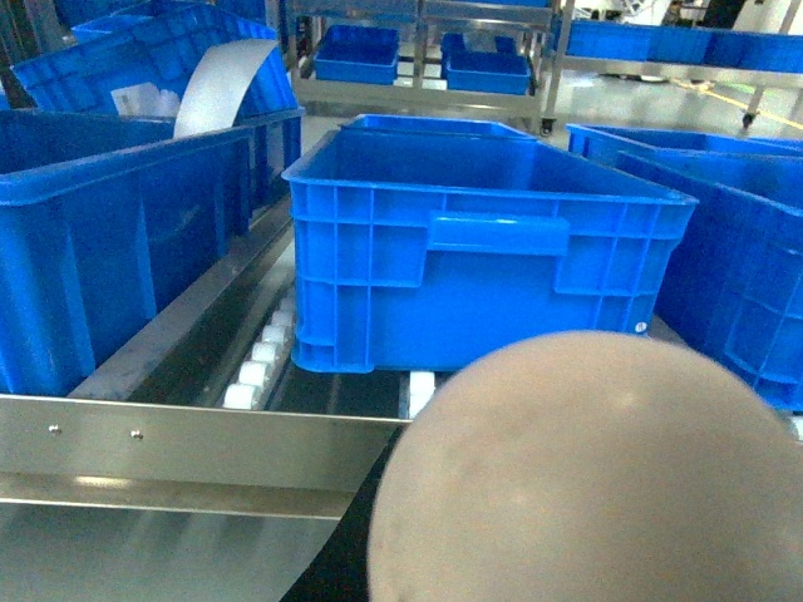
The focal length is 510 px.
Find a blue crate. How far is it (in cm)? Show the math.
Position in the image: (447, 250)
Edges: (296, 250), (671, 250)
Apparent span = 671 − 296 = 375 px
Real span ≈ 29.8 cm
Depth = focal length × real span ÷ apparent span = 510 × 29.8 ÷ 375 = 40.5 cm
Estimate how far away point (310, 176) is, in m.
0.438
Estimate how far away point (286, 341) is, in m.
0.514
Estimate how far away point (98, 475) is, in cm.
37.9
